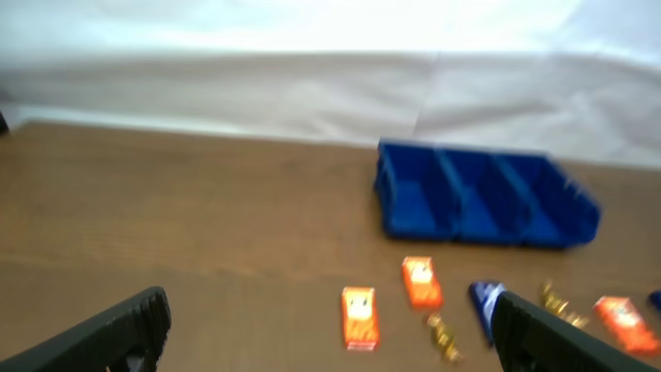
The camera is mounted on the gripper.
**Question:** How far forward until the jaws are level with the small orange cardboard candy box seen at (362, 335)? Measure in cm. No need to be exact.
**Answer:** 18 cm

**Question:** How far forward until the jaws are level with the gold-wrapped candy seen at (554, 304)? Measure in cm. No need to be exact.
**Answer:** 25 cm

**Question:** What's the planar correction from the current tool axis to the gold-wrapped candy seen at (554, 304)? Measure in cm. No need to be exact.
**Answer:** Right: 27 cm and down: 24 cm

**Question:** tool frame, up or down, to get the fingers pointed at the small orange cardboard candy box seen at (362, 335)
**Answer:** Down

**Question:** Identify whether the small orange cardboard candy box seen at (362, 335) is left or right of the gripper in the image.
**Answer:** Right

